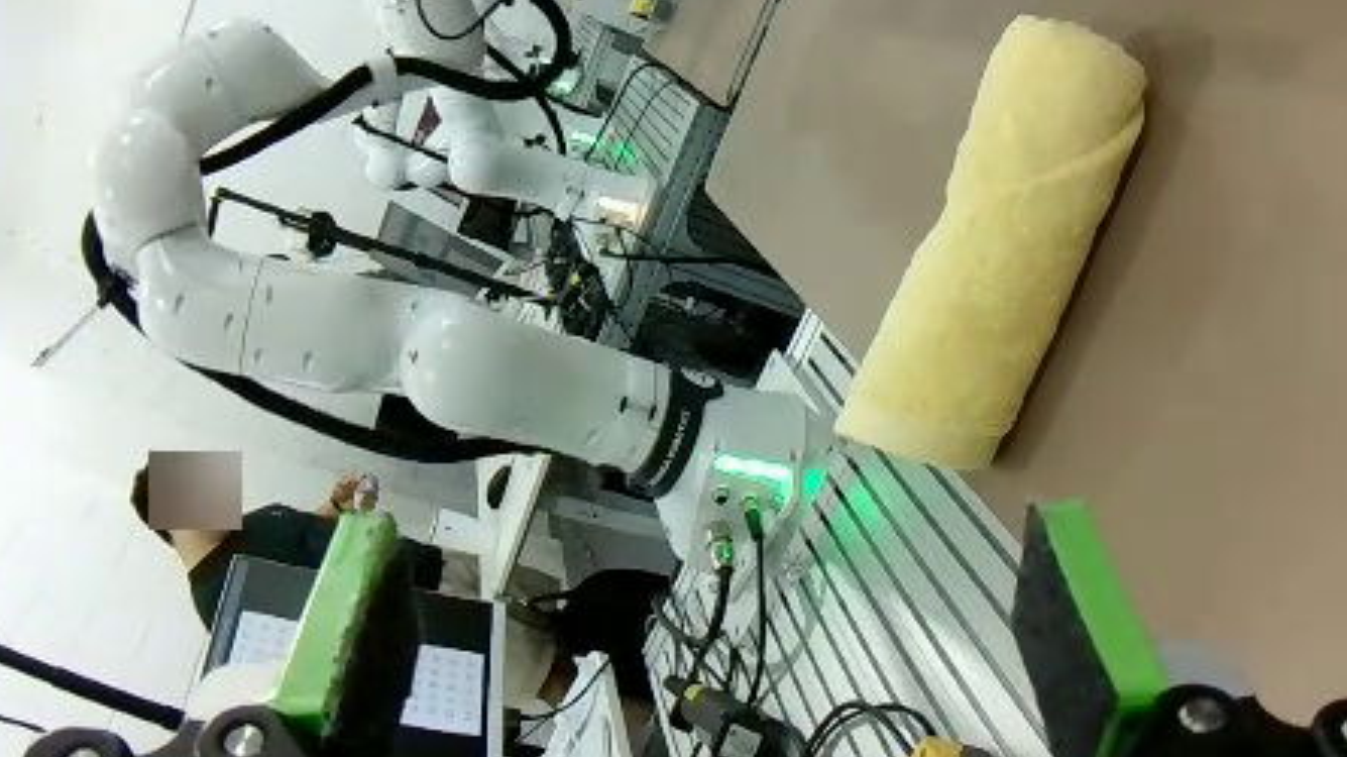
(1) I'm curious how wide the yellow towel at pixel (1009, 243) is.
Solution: Around 72 mm.
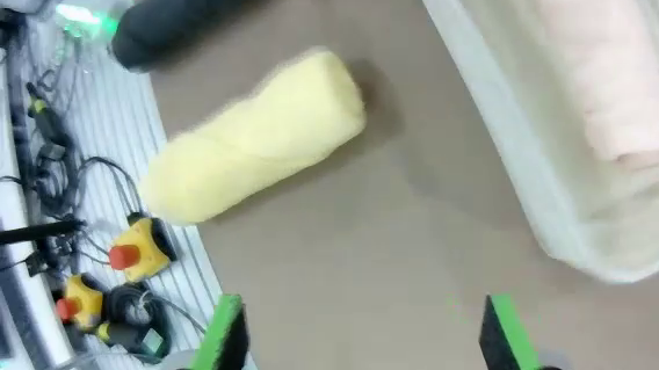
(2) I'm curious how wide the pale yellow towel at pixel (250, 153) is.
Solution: Around 80 mm.
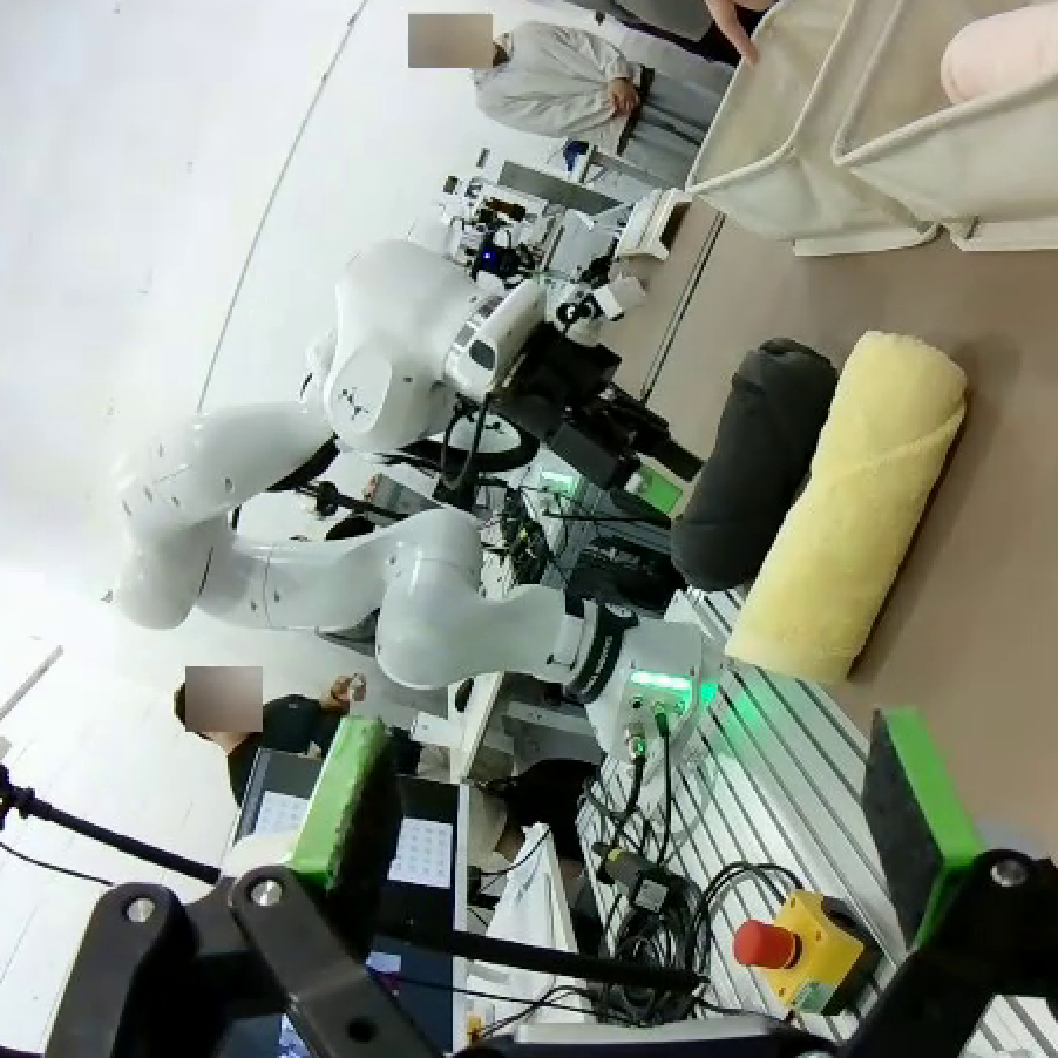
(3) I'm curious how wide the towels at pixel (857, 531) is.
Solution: Around 74 mm.
